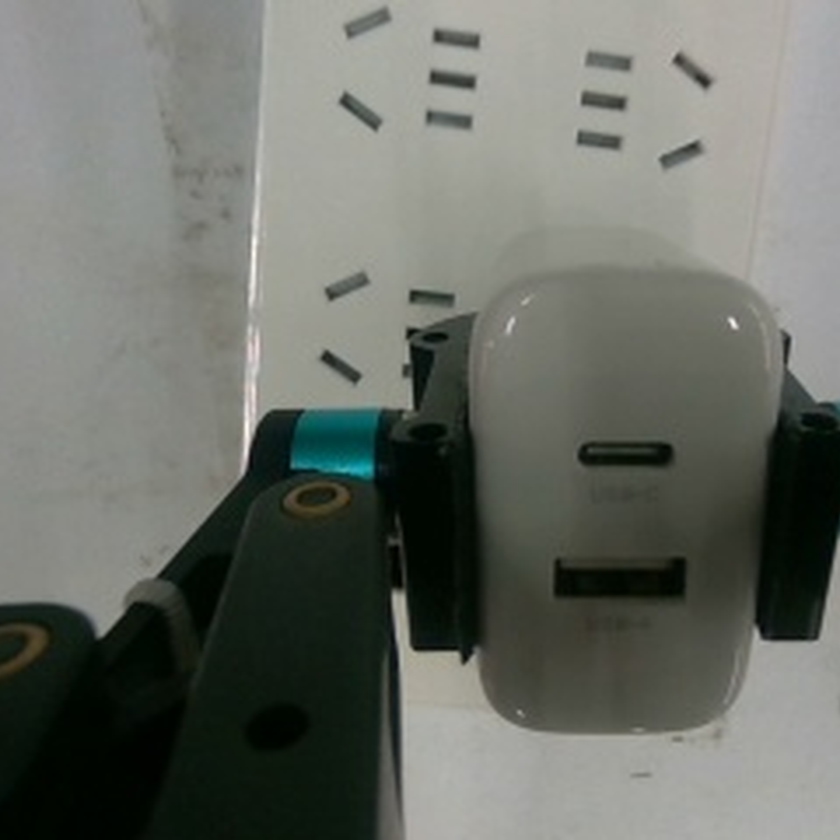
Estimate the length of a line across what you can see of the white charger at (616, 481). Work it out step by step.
True size ≈ 3.2 cm
Opposite edges: (477, 481), (764, 481)
Size in the image = 764 - 477 = 287 px
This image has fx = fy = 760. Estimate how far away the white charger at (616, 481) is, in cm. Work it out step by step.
Distance = focal length · true size / size in the image = 760 · 3.2 / 287 = 8.5 cm
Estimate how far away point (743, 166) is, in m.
0.13
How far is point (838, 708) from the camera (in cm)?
18.5
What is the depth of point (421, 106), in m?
0.12
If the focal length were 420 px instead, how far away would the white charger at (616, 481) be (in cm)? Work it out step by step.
Distance = focal length · true size / size in the image = 420 · 3.2 / 287 = 4.7 cm
